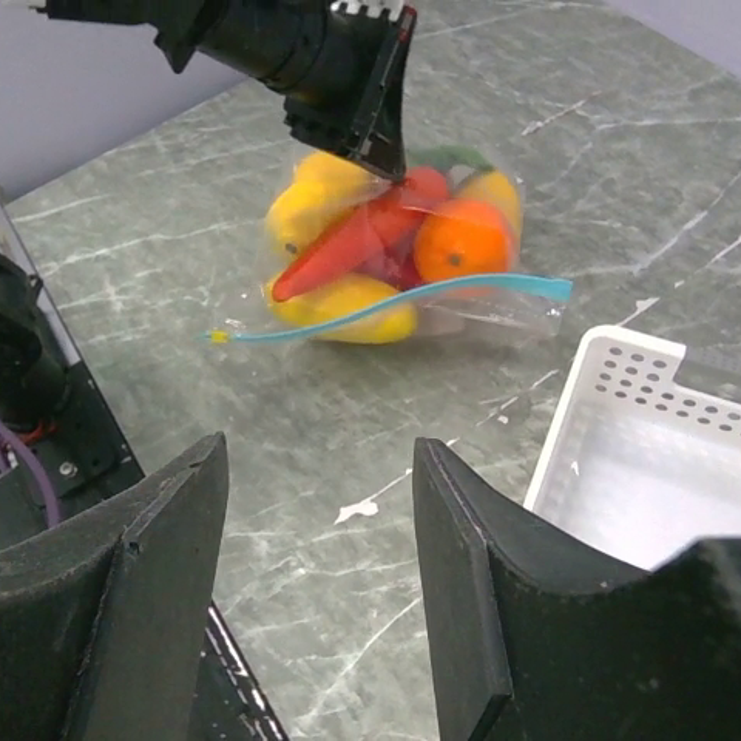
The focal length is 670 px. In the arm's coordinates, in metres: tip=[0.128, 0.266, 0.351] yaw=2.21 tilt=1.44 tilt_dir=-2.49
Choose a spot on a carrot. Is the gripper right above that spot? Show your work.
Carrot: at (337, 247)
Spot straight below the gripper: (411, 675)
Offset right in the picture ≈ -0.036 m
Offset up in the picture ≈ 0.291 m
Picture right, in the arm's axes = (cos(yaw), sin(yaw)) = (cos(2.21), sin(2.21)) = (-0.597, 0.803)
Picture up, in the arm's axes = (-sin(yaw), cos(yaw)) = (-0.803, -0.597)
Move = offset right × picture right + offset up × picture up = -0.036 × (-0.597, 0.803) + 0.291 × (-0.803, -0.597) = (-0.212, -0.203) m
New position = tip + move = (0.128, 0.266) + (-0.212, -0.203) = (-0.084, 0.063) m
Length of the move = √((-0.212)² + (-0.203)²) = 0.294 m
Lined up (within 0.02 m)? 0.294 ≥ 0.02, so no
